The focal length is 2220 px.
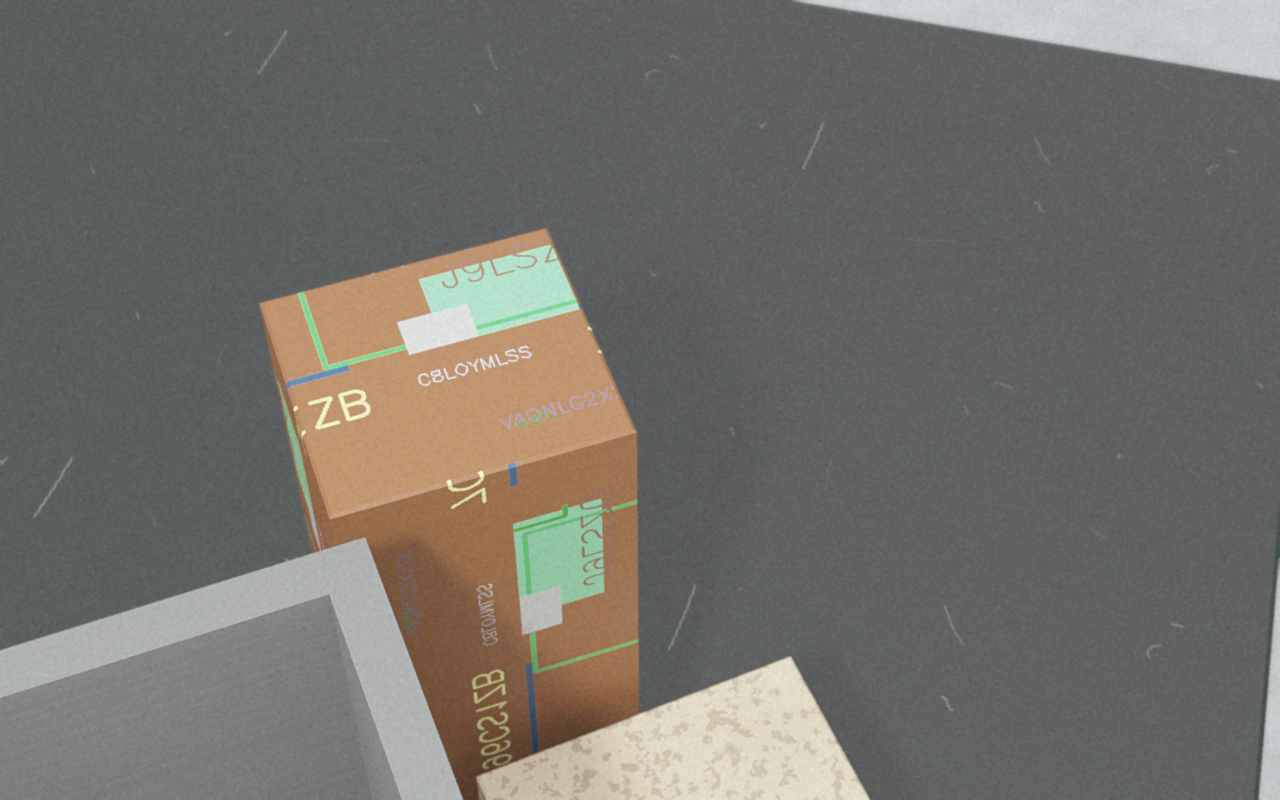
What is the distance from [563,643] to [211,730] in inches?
4.54

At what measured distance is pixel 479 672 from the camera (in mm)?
561

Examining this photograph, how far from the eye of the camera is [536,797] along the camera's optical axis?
578 millimetres

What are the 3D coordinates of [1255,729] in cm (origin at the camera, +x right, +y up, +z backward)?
(19.0, -10.2, -68.5)

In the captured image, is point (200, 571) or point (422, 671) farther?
point (200, 571)

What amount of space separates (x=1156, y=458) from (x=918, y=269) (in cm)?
11.2

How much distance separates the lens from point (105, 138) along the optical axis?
2.766 ft

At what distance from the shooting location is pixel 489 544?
1.705 ft

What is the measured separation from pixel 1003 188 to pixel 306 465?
0.382m

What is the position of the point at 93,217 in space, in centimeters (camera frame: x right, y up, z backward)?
(-20.1, 6.7, -81.8)

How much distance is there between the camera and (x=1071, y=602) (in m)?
0.714

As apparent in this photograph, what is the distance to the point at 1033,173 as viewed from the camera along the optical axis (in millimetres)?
830

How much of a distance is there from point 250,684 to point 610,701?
150 millimetres

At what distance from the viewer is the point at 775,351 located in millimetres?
778

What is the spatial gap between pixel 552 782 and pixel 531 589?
6.7 cm

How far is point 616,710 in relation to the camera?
0.600 m

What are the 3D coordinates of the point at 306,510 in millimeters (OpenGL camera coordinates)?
(-88, -29, -583)

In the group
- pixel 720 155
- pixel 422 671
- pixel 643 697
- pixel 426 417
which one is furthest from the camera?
pixel 720 155

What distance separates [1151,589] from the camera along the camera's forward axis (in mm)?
717

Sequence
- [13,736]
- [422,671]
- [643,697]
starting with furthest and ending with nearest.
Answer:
[643,697]
[422,671]
[13,736]

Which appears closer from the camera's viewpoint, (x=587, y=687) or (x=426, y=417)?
(x=426, y=417)

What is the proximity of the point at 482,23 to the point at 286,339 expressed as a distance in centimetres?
38.5

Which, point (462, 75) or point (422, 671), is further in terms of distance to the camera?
point (462, 75)
